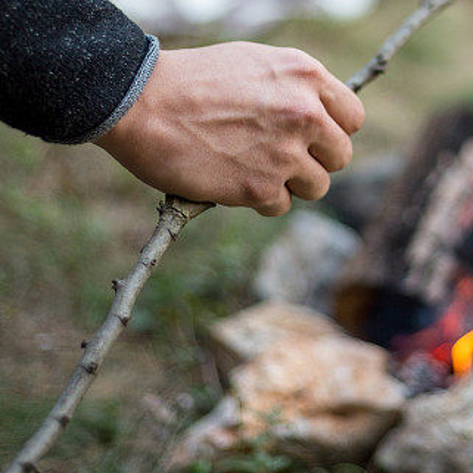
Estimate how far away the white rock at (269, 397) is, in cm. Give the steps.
Endpoints: (187, 430), (398, 418)
Real span ≈ 11.3 cm
Span in pixels = √((398 − 187)² + (430 − 418)²) = 211 px
Focal length ≈ 2500 px
Depth = focal length × real span / span in pixels = 2500 × 11.3 / 211 = 133.9 cm
